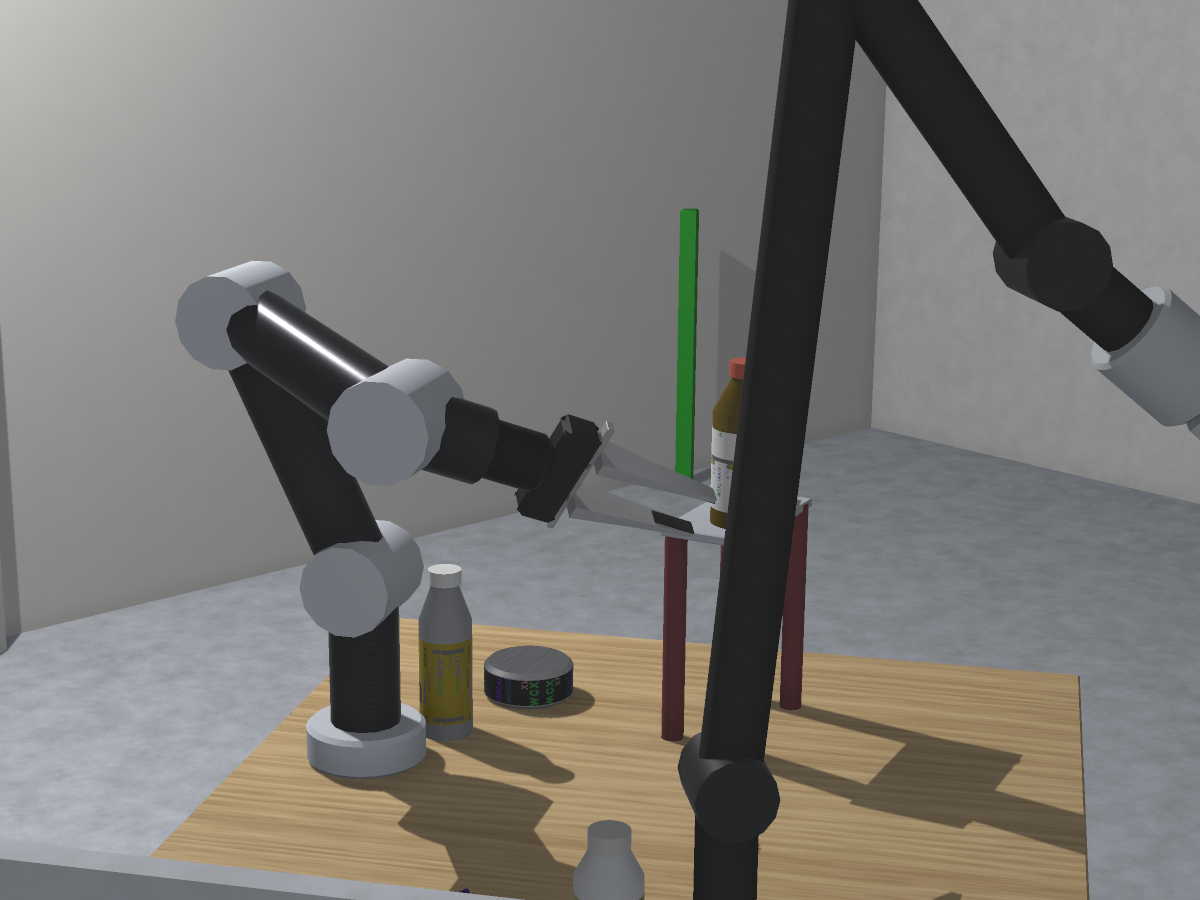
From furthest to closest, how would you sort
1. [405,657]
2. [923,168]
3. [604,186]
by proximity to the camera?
1. [923,168]
2. [604,186]
3. [405,657]

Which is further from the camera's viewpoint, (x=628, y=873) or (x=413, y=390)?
(x=413, y=390)

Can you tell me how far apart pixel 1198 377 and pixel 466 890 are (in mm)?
647

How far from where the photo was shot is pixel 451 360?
14.702ft

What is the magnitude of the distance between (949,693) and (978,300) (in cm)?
347.3

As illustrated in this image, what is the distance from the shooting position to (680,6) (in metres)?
4.759

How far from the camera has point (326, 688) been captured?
6.176 feet

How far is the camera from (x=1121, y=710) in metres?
3.524

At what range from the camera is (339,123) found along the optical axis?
414.9 centimetres

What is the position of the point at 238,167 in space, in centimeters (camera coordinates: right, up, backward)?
(-73.8, 57.6, -400.1)

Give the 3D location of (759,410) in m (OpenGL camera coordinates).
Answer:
(0.101, 0.025, -1.242)

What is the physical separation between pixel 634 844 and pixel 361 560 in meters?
0.325

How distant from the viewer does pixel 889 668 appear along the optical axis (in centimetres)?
194.8

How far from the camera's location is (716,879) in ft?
4.326

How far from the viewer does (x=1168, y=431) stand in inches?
191.74

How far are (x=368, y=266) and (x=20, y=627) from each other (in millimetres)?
1065

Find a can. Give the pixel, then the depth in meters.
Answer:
(528, 677), 1.825 meters

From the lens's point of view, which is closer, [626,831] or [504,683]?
[626,831]
